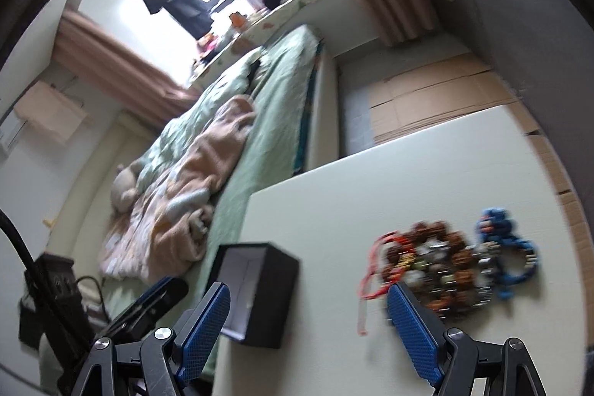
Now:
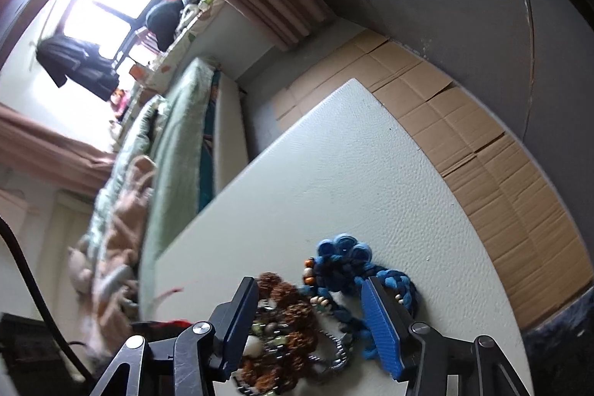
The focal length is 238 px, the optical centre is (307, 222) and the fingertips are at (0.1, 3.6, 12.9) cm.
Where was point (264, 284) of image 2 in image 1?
[438, 230]
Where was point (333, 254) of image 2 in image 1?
[496, 219]
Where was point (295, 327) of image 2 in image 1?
[462, 267]
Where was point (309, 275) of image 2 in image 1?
[488, 225]
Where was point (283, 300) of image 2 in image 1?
[456, 245]
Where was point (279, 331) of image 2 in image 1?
[445, 271]
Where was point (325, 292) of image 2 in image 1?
[499, 239]
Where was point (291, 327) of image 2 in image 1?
[458, 266]
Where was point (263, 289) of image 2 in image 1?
[437, 233]
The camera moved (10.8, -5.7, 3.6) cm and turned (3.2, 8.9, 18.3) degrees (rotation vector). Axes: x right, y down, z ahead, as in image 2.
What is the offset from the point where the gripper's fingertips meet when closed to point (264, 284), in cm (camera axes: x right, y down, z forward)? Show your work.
Match in image 1: (438, 230)
Lens distortion: too large to triangulate
Estimated depth ≈ 15.9 cm
Right of the camera ≈ -3.0 cm
Down from the camera ≈ 4.3 cm
Offset = (right, down, depth) - fingertips = (-3.0, 4.3, 15.9) - (0.1, 3.6, 12.9) = (-3.1, 0.7, 3.0) cm
Between the fingers? no
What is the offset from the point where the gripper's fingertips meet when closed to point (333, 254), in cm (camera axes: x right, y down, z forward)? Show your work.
Match in image 1: (496, 219)
Lens distortion: too large to triangulate
Estimated depth ≈ 13.9 cm
Right of the camera = (x - centre x) · depth / focal length = (333 - 307) · 13.9 / 238 = 1.5 cm
Down from the camera = (y - centre y) · depth / focal length = (254 - 222) · 13.9 / 238 = 1.9 cm
Offset = (right, down, depth) - fingertips = (1.5, 1.9, 13.9) - (0.1, 3.6, 12.9) = (1.4, -1.7, 1.0) cm
Between the fingers? maybe
